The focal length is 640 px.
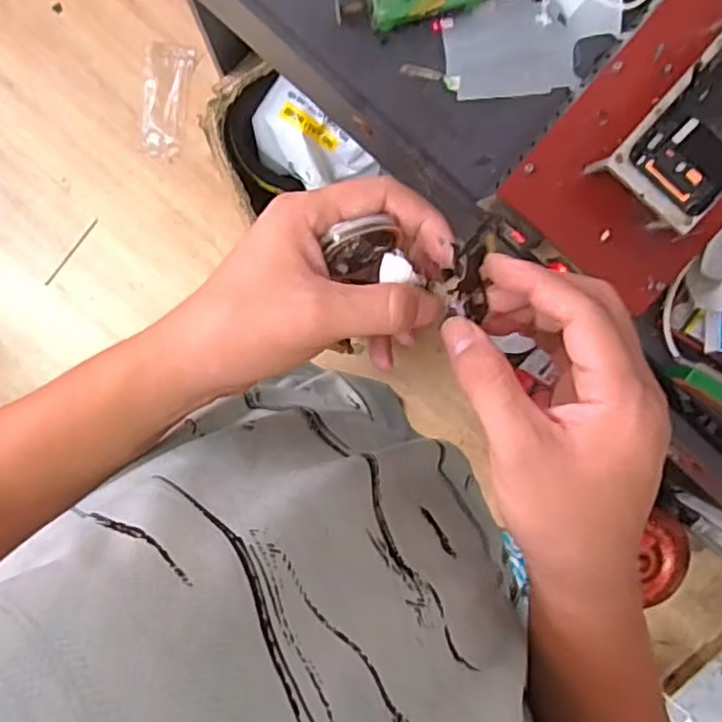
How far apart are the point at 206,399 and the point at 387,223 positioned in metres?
0.125

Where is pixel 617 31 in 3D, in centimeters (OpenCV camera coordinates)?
(22.1, -29.0, 61.8)

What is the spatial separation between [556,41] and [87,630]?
629 mm

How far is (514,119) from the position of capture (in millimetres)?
628

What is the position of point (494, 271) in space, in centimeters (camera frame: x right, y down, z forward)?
(6.1, -4.2, 32.0)

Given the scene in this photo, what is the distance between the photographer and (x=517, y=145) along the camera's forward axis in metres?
0.632

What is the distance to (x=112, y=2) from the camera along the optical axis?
4.209 ft

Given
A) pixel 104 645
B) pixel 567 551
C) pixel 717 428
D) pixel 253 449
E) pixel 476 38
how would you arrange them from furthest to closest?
pixel 717 428
pixel 476 38
pixel 253 449
pixel 567 551
pixel 104 645

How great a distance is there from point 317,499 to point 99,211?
4.103 feet

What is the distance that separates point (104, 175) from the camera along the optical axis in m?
1.325

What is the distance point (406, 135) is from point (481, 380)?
0.407 m

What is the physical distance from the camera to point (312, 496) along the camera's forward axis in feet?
0.929

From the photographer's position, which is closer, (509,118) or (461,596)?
(461,596)

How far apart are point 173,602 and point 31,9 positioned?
1.473 metres

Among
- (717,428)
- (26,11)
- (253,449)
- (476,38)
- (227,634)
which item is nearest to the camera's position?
(227,634)

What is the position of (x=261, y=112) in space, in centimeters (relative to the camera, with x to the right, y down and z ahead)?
(-17.4, -41.4, 108.1)

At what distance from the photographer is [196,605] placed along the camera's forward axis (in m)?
0.199

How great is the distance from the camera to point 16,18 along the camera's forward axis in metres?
1.276

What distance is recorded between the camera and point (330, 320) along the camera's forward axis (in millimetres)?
289

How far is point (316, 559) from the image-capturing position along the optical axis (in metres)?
0.257

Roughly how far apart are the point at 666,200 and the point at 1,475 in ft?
1.593

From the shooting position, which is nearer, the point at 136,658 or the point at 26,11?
the point at 136,658

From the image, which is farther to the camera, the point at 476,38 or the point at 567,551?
the point at 476,38
